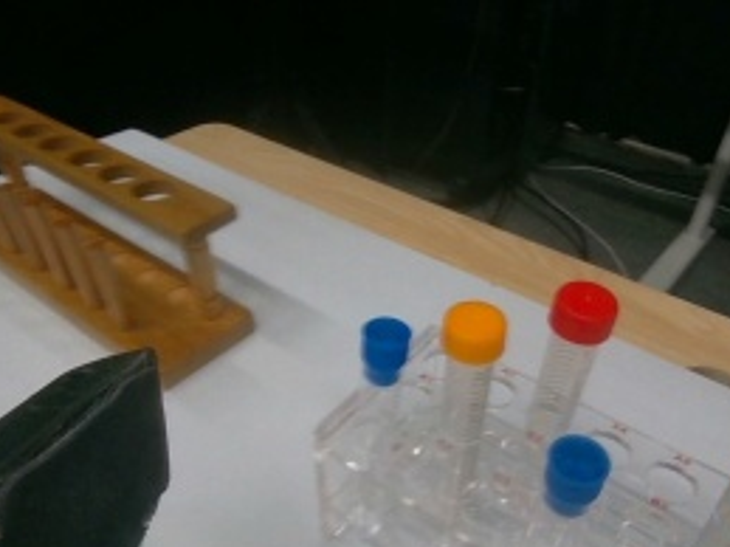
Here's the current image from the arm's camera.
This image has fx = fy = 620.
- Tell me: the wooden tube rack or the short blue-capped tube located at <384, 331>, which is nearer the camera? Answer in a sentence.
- It looks like the short blue-capped tube is nearer.
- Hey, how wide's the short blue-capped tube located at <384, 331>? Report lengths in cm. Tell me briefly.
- Just about 1.4 cm.
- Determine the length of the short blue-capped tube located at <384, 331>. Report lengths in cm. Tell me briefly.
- close to 2.2 cm
